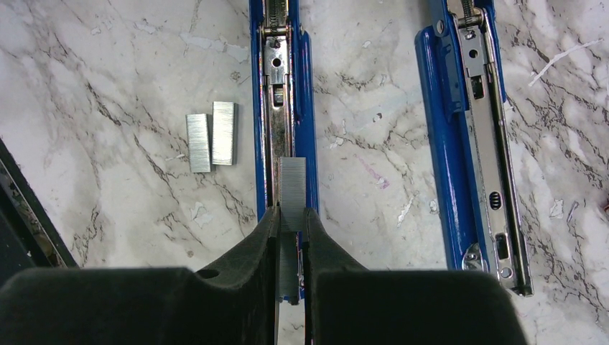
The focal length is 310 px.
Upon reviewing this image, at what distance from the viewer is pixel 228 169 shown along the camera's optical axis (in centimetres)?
18.3

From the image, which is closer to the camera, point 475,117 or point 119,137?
point 475,117

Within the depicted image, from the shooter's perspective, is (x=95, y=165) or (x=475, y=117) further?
(x=95, y=165)

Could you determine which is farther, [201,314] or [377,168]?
[377,168]

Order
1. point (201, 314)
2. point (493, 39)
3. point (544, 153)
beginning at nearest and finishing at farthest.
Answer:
1. point (201, 314)
2. point (493, 39)
3. point (544, 153)

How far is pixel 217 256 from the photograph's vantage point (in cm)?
19.0

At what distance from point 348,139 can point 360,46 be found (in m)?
0.05

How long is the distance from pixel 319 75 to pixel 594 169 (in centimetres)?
16.3

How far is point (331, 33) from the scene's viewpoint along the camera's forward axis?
17.1 centimetres

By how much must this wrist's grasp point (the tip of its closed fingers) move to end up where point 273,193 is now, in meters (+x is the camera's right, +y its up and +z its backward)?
(-0.011, 0.009, -0.008)

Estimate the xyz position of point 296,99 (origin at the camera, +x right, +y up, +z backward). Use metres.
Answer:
(-0.005, 0.036, -0.152)

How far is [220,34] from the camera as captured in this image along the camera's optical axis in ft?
0.57

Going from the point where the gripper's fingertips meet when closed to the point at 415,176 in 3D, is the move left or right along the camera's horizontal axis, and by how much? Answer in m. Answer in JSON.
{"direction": "right", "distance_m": 0.068}

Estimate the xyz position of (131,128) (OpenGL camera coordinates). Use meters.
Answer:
(-0.103, 0.027, -0.183)

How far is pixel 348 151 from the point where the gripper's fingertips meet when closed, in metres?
0.05

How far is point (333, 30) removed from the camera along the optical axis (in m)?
0.17

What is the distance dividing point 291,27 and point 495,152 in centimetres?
11.4

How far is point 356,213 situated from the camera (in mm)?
183

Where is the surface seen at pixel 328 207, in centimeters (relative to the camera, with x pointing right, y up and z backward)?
(1.3, -1.9, -18.3)

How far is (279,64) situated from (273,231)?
84mm

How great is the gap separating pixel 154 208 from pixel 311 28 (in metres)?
0.14

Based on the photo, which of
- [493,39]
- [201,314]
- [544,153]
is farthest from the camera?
[544,153]

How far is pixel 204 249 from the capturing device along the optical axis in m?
0.19

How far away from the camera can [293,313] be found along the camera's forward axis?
0.634ft

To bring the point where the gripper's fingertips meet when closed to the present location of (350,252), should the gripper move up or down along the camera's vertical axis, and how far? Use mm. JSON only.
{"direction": "down", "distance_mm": 28}

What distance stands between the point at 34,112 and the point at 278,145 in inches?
6.09

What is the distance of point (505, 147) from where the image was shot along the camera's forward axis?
5.85 inches
